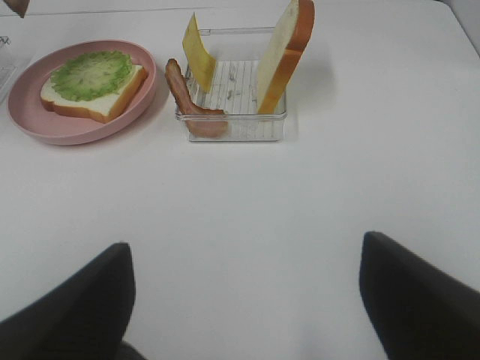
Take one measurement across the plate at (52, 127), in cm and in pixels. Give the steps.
Real size ≈ 20.1 cm
Edge pixels: (10, 117), (156, 68)
Apparent size = sqrt((156 - 10)^2 + (117 - 68)^2) = 154 px
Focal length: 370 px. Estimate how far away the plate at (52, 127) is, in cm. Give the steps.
Depth = focal length * real size / apparent size = 370 * 20.1 / 154 = 48.3 cm
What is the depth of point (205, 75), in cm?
54.2
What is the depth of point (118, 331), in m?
0.105
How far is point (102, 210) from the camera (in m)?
0.424
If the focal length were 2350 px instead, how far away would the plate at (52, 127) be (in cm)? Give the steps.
Depth = focal length * real size / apparent size = 2350 * 20.1 / 154 = 306.7 cm
